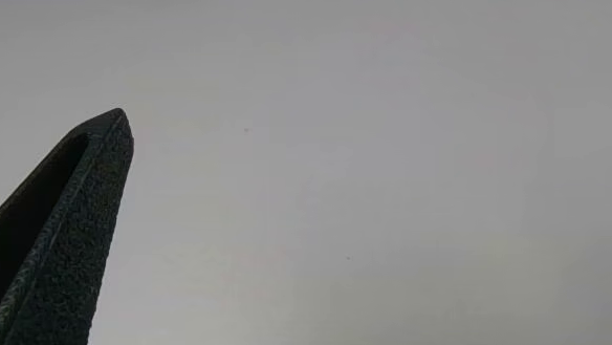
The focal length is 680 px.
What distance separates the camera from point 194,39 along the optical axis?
0.388m

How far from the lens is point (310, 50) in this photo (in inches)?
14.32

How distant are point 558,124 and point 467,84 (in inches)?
1.93

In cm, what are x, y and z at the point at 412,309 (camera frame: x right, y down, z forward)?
(3.9, 4.9, 24.3)

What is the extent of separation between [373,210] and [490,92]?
0.091m

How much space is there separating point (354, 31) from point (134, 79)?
12.2cm

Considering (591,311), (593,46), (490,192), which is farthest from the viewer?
(593,46)

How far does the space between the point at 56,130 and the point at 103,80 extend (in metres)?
0.042

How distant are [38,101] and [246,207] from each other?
148mm

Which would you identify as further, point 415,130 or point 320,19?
point 320,19

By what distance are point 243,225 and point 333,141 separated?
0.198 feet

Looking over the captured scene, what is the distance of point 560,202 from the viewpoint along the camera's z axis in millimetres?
267

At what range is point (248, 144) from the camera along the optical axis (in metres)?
0.318

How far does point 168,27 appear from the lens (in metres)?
0.399

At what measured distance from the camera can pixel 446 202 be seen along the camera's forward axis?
27.6 cm

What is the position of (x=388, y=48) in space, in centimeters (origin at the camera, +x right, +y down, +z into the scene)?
(4.4, -6.6, 35.6)

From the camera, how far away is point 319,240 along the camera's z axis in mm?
271

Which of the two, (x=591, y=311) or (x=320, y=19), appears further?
(x=320, y=19)

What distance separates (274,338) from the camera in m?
0.243

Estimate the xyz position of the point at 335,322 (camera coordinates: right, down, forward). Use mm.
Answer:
(11, 53, 244)

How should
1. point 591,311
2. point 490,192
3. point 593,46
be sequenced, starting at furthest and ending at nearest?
point 593,46
point 490,192
point 591,311

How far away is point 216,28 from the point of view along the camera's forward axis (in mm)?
392

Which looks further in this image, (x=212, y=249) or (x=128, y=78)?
(x=128, y=78)
